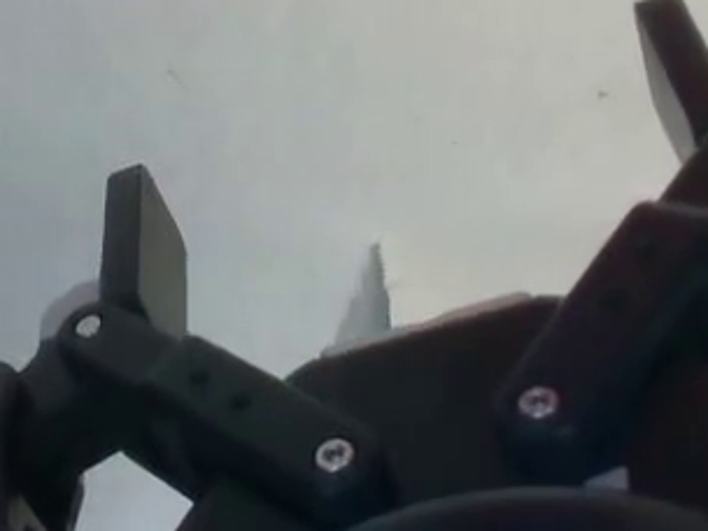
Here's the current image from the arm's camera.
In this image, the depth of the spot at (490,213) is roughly five hundred forty-eight millimetres.
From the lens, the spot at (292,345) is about five hundred seventy-eight millimetres away.
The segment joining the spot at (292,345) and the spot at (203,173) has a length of ninety-two millimetres.
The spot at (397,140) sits five hundred twenty-four millimetres from the camera.
